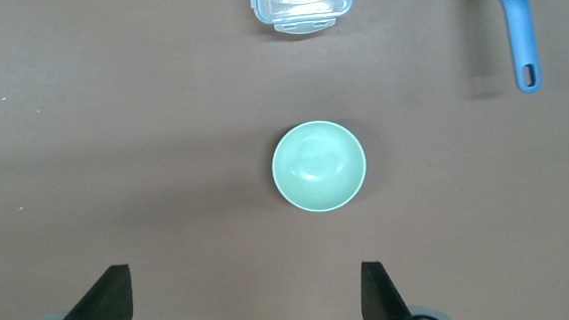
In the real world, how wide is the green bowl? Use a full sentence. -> In reality, the green bowl is 13.8 centimetres wide.
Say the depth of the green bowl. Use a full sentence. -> Seen from the camera, the green bowl lies at a depth of 60.5 centimetres.
